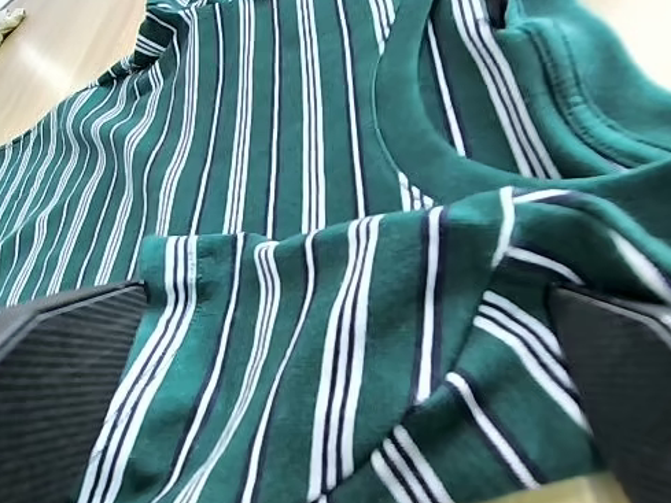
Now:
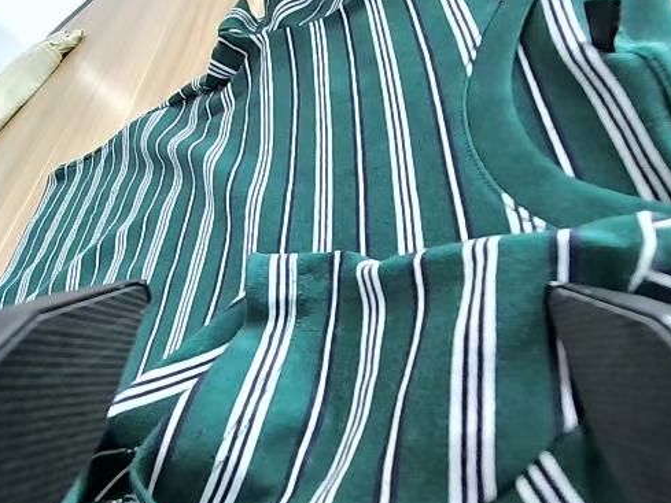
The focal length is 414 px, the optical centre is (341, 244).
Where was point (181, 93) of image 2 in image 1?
[111, 72]
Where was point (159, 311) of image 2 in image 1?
hidden
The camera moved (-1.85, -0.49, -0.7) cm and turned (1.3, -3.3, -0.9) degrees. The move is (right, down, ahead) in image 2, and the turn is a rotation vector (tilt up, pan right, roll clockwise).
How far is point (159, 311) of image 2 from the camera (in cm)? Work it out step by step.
Same point in image 1: hidden, so can't triangulate
Estimated depth ≈ 20.1 cm
